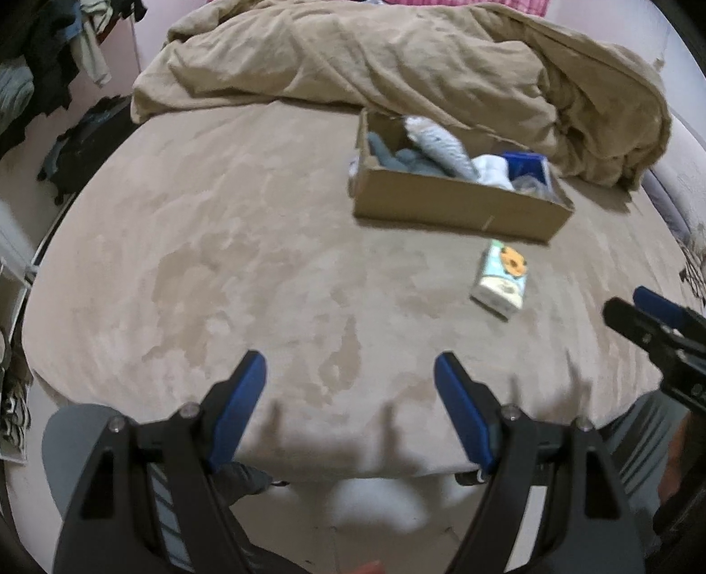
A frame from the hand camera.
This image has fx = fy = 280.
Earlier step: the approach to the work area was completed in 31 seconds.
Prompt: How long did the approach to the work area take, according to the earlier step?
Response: 31 seconds

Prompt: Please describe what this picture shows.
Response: A gripper with blue-padded jaws faces a beige, fabric-covered surface on which there are a cardboard box of assorted items, a small carton and a bunched tan blanket.

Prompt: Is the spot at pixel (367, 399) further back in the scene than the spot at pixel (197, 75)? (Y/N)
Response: N

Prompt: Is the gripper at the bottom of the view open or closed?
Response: The gripper is open.

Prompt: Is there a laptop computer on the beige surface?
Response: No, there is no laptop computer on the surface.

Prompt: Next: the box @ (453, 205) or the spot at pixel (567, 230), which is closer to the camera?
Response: The box @ (453, 205), by the look of it.

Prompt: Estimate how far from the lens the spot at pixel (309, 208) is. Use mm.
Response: The camera is 270 millimetres from the spot at pixel (309, 208).

